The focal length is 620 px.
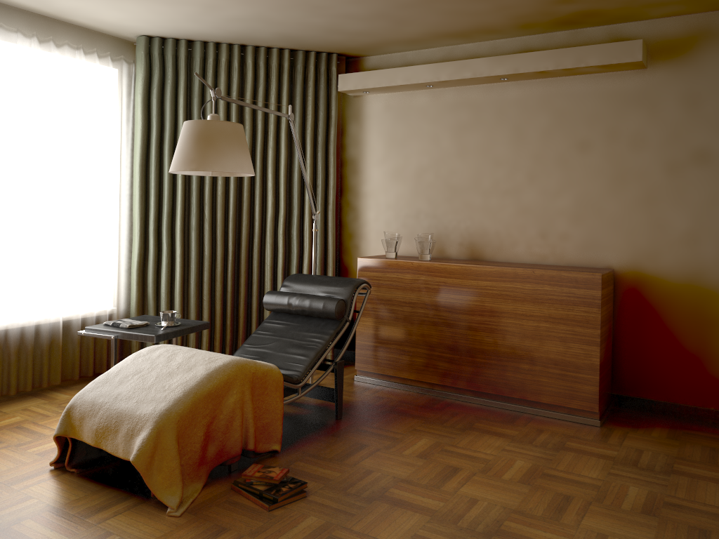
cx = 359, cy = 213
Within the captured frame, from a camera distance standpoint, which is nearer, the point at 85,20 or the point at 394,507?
the point at 394,507

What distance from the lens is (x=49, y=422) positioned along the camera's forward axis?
137 inches

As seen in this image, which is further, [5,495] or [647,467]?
[647,467]

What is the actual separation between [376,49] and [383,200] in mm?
1163

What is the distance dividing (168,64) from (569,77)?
2.84 m

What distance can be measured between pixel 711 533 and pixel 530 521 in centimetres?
69

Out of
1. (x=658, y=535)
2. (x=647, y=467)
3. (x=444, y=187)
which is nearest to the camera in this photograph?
(x=658, y=535)

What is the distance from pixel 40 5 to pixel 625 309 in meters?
4.16

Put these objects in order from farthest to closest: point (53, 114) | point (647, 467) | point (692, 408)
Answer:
1. point (53, 114)
2. point (692, 408)
3. point (647, 467)

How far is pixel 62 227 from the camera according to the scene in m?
4.11

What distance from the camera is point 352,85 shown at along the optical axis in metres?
4.77

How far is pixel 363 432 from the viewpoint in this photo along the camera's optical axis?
344 centimetres

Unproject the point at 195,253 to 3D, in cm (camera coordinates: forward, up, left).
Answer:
(460, -30, 122)

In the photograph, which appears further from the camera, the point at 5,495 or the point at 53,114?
the point at 53,114

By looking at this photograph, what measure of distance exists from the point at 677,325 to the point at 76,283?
12.8 ft

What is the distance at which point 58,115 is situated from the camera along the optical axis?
410 centimetres

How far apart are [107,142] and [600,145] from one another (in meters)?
3.39

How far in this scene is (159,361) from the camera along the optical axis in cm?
298

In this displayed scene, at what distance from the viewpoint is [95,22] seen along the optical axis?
422 cm

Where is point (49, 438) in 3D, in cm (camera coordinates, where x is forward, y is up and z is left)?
(324, -118, 162)

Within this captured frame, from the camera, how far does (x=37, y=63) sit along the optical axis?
13.0 feet

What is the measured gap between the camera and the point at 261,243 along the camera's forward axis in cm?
484

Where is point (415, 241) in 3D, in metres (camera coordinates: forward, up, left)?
(4.37, -0.19, -0.39)
